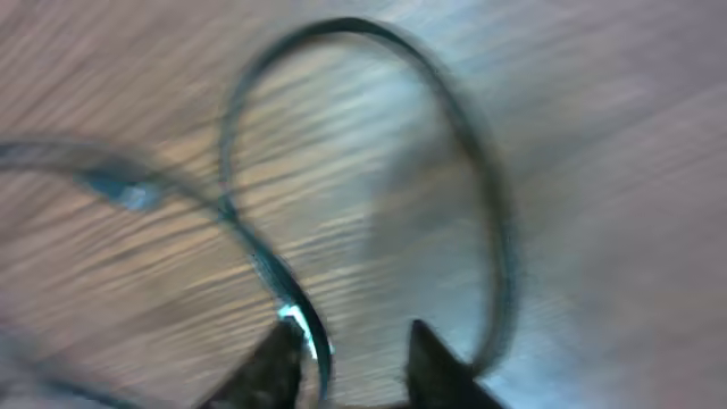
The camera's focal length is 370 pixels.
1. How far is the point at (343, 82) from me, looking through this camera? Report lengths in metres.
Approximately 0.155 metres
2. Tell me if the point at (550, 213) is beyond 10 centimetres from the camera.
Yes
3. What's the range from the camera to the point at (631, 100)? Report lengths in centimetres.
Approximately 13.4 centimetres
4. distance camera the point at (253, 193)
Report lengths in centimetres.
Approximately 17.2 centimetres
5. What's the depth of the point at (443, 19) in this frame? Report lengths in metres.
Approximately 0.143 metres
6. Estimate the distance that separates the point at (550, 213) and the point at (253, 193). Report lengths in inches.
Approximately 5.1 inches
